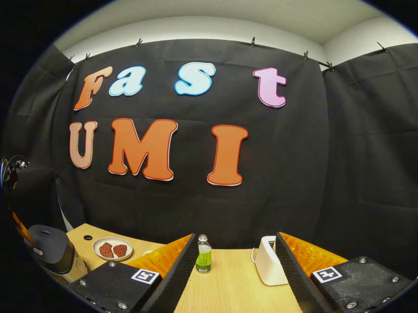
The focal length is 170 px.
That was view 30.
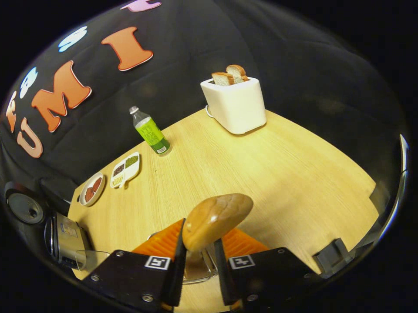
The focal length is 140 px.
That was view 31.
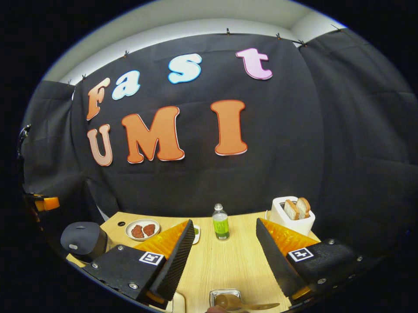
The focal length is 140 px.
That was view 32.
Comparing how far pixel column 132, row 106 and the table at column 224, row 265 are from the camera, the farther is pixel column 132, row 106.
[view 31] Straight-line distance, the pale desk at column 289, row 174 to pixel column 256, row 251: 23.4 cm.
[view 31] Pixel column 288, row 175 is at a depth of 26.1 cm.
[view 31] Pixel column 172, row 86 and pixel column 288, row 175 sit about 61.6 cm from each other.
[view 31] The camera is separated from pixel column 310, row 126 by 59.5 cm.
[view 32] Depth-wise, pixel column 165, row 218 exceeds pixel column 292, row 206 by 34.1 cm.
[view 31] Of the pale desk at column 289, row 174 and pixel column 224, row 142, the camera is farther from pixel column 224, row 142.
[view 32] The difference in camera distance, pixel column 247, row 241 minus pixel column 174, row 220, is -25.1 cm.
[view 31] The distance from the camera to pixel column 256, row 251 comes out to 7.6 cm.
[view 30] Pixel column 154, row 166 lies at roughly 75.1 cm from the camera.
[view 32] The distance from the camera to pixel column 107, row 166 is 76.6 cm.
